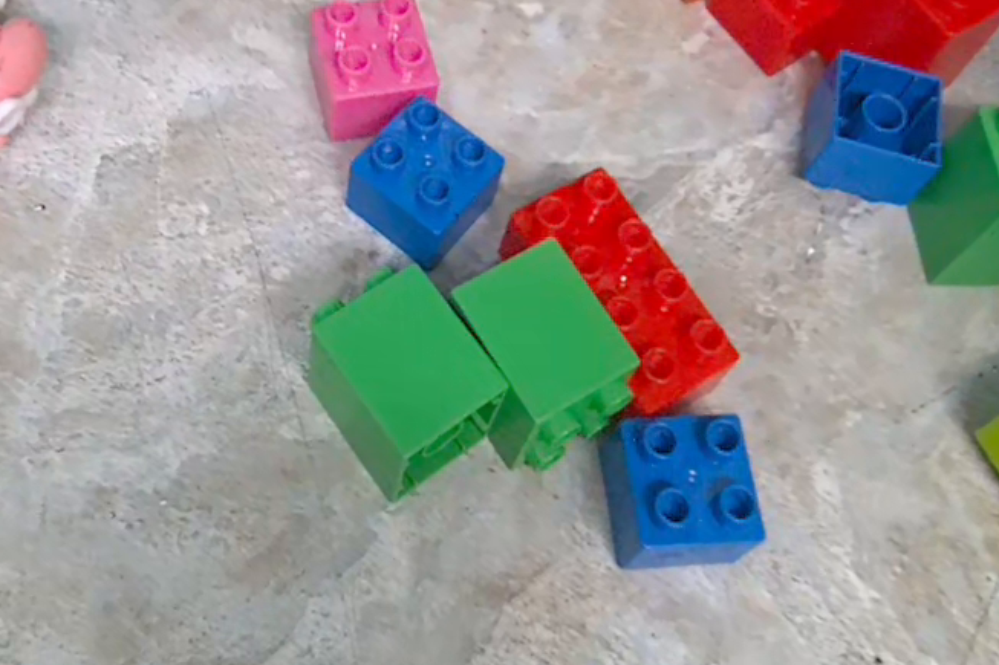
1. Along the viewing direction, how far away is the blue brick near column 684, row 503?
248 mm
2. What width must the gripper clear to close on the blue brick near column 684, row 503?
35 mm
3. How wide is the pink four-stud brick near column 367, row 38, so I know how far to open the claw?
34 mm
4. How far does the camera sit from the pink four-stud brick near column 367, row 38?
298 mm
